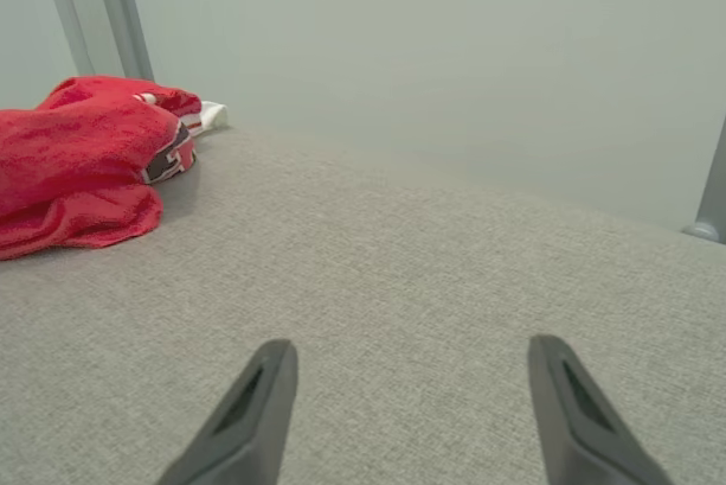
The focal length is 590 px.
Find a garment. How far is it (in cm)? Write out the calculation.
Pixel: (12, 168)
Edge pixels: (21, 109), (39, 250)
Size in pixels = √((39 - 21)² + (250 - 109)²) = 142 px
True size ≈ 7.5 cm
Distance from the camera = focal length × true size / size in pixels = 590 × 7.5 / 142 = 31.2 cm
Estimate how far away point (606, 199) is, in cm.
66.4
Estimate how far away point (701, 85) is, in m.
0.55
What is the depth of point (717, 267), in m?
0.30
